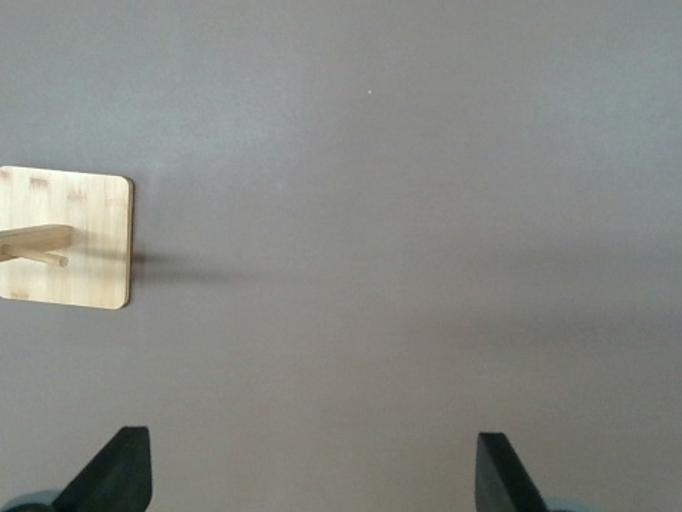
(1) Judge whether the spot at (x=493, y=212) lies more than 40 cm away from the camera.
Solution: Yes
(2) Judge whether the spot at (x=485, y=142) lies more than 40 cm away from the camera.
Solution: Yes
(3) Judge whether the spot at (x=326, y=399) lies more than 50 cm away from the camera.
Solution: Yes
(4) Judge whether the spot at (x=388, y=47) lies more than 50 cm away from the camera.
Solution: Yes
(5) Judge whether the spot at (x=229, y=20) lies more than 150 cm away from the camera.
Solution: No
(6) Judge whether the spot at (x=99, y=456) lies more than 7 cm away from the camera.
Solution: Yes
